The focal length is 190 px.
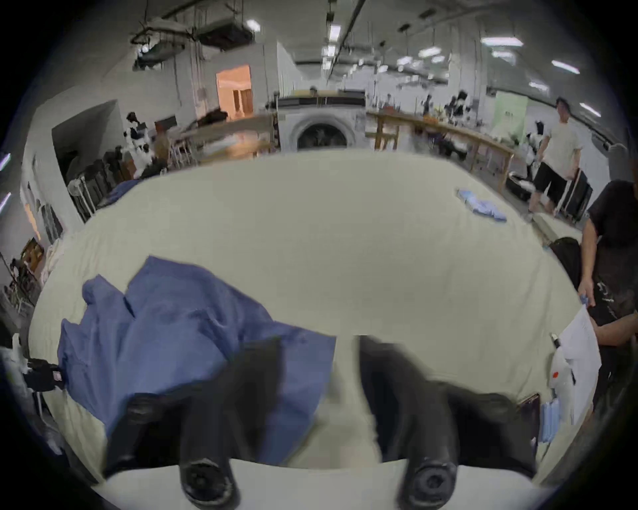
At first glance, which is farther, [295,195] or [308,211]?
[295,195]

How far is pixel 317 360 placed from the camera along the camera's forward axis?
15.5 centimetres

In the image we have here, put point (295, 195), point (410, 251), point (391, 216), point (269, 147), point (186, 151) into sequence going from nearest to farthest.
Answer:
point (410, 251)
point (391, 216)
point (295, 195)
point (269, 147)
point (186, 151)

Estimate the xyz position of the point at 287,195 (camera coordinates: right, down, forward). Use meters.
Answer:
(-0.071, -0.137, 0.414)

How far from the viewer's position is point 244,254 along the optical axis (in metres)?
0.277

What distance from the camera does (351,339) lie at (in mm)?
184

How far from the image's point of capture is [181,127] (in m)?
3.737

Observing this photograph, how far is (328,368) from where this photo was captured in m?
0.150

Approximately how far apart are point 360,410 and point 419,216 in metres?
0.353

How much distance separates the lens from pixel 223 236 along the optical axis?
310 mm

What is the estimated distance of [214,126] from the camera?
1.051 metres

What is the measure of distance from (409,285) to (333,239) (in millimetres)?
135

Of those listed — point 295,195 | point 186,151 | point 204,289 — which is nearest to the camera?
point 204,289

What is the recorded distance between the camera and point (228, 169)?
61.2 centimetres

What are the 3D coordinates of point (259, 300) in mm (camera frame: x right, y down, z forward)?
(-72, 56, 219)

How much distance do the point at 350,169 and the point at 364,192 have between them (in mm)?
164

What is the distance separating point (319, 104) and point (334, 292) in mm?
1229

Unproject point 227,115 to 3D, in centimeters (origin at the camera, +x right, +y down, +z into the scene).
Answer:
(-74.3, -113.8, 114.2)

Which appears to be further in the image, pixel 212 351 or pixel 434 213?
pixel 434 213

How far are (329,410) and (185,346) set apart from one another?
169 mm

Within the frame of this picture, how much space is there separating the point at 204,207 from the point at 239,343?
36.3 cm

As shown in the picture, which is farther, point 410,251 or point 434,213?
point 434,213

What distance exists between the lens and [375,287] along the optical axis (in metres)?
0.230
